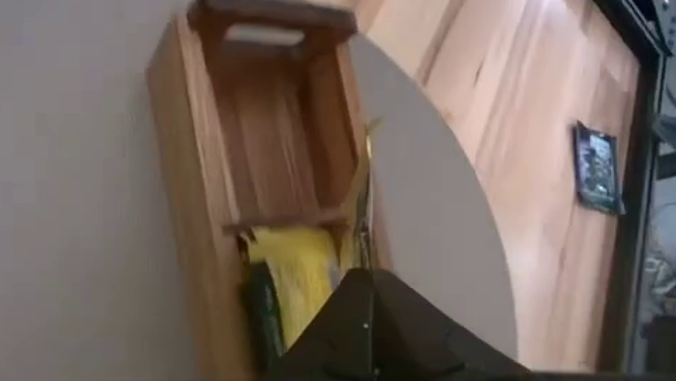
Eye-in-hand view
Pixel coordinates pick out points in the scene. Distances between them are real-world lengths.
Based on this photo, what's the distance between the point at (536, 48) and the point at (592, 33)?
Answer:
10.8 centimetres
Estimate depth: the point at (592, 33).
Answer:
46.5 centimetres
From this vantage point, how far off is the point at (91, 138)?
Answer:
18.5 centimetres
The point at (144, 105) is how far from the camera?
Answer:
20.0 centimetres
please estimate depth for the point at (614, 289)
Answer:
38.5 centimetres
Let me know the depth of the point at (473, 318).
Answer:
28.8 centimetres
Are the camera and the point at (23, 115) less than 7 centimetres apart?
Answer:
no
